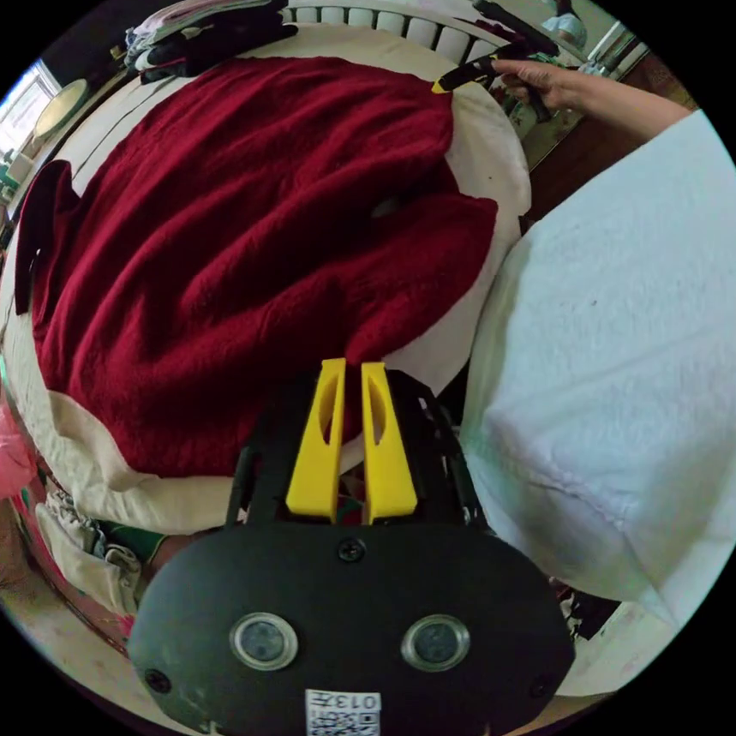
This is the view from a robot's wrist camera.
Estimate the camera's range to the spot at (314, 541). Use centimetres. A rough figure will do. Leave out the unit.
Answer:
5
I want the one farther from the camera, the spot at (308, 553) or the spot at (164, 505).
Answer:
spot at (164, 505)
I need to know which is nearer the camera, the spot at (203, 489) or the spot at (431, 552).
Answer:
spot at (431, 552)
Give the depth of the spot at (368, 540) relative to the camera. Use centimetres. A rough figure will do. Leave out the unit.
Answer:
5
